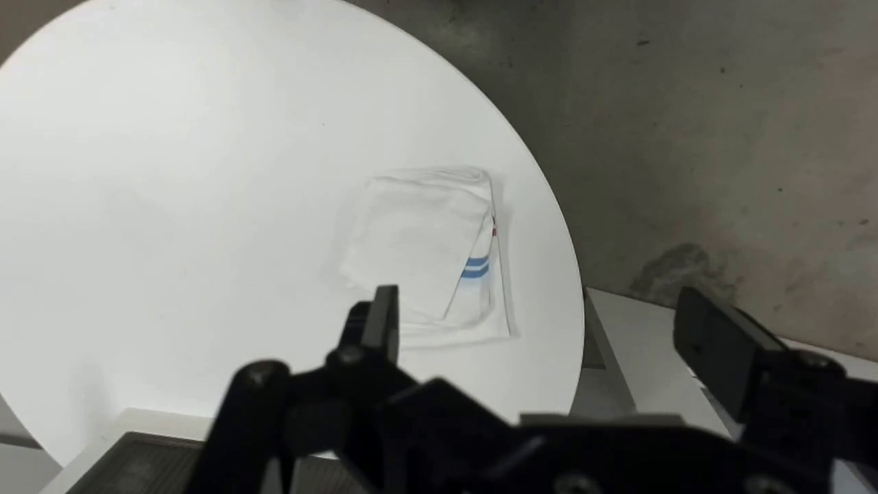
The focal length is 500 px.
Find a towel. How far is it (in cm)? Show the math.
Position in the image: (418, 237)
Endpoints: (407, 170), (430, 347)
Apparent size = √((430 − 407)² + (347 − 170)²) = 178 px
Real size ≈ 24.3 cm
Distance from the camera = focal length × real size / apparent size = 500 × 24.3 / 178 = 68.3 cm
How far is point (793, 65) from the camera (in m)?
1.194
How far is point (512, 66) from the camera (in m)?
1.265
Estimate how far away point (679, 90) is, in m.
1.239
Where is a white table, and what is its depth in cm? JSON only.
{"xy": [172, 240], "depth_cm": 68.5}
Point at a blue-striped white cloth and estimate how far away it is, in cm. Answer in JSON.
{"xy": [475, 267], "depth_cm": 63.4}
